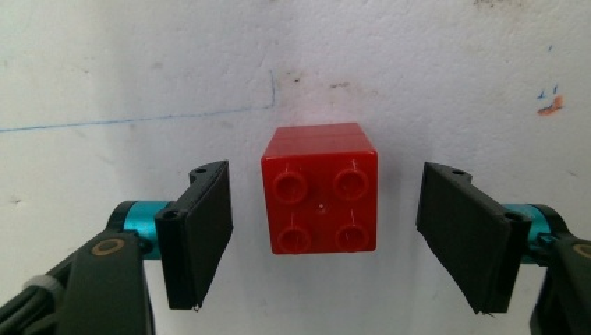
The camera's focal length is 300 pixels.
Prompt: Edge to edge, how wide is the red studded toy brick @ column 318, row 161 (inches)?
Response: 1.2

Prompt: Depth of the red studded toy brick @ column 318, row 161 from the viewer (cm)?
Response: 8.0

